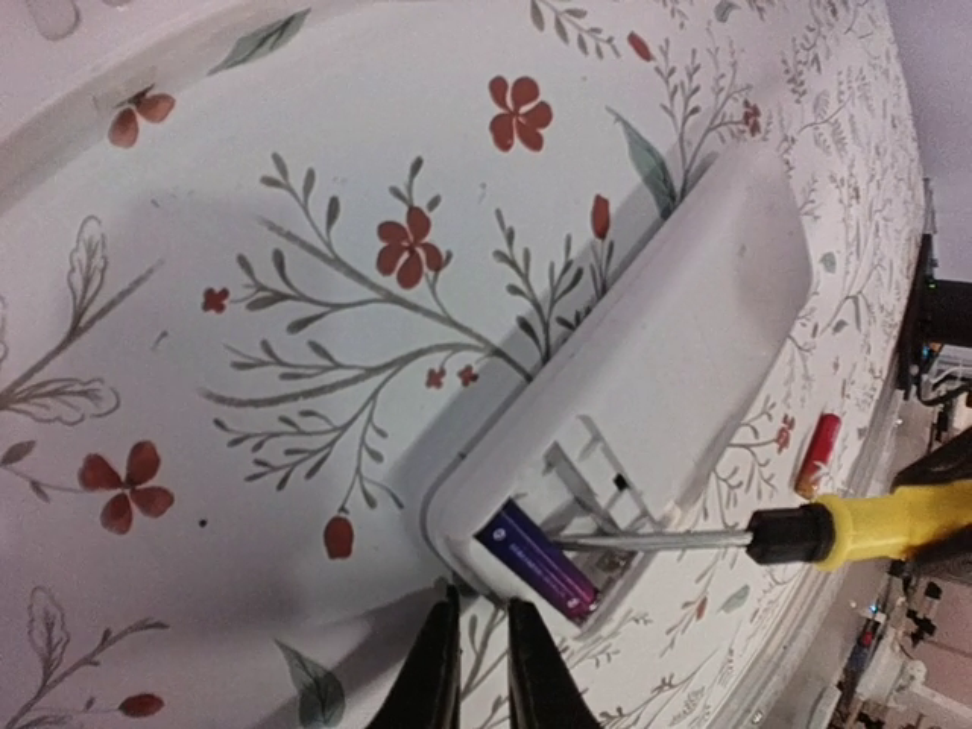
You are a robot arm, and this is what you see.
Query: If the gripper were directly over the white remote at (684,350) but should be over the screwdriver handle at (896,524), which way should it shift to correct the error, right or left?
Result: right
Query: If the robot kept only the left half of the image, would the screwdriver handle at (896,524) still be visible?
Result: no
